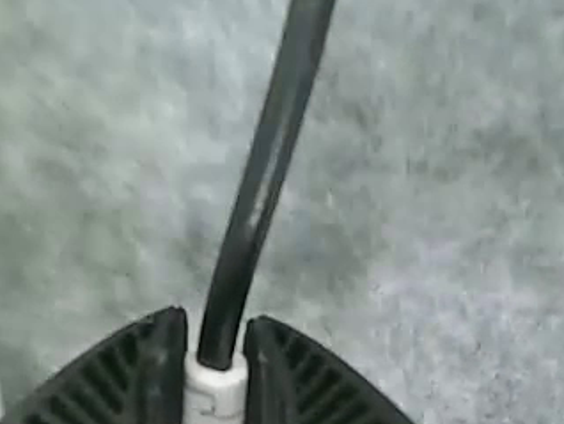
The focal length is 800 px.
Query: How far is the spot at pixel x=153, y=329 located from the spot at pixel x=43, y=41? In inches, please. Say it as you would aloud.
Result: three inches
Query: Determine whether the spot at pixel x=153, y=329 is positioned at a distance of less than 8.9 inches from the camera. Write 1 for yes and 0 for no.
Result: 1
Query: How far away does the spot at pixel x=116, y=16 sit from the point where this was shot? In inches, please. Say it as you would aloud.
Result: seven inches
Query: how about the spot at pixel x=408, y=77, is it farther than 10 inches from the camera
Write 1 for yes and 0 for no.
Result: 0
